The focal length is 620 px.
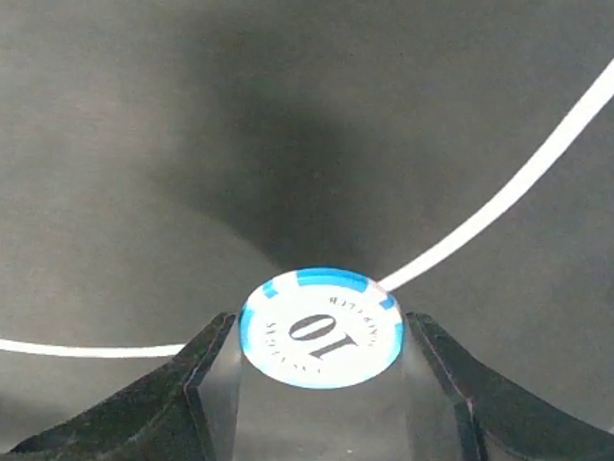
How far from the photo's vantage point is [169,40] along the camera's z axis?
0.446 feet

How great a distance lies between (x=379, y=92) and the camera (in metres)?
0.141

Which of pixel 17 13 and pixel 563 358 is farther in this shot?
pixel 563 358

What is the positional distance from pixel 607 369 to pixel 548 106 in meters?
0.103

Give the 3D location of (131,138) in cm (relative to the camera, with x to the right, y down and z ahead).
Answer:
(-4.2, -2.2, 15.3)

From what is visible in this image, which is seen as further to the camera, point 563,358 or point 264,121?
point 563,358

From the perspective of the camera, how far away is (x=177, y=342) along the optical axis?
203 millimetres

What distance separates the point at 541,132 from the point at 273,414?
0.138 meters

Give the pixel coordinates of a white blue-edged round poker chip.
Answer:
(320, 328)

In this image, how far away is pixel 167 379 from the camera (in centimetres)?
10.3

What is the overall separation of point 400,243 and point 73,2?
0.098 metres

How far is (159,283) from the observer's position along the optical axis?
0.608ft

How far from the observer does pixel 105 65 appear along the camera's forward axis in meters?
0.141

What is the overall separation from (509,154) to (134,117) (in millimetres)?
90

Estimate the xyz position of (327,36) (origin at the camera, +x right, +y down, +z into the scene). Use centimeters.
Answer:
(0.5, -4.1, 13.3)

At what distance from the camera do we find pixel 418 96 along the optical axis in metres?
0.141

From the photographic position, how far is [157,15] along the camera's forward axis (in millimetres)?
132

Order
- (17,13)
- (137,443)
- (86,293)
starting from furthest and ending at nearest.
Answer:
(86,293), (17,13), (137,443)
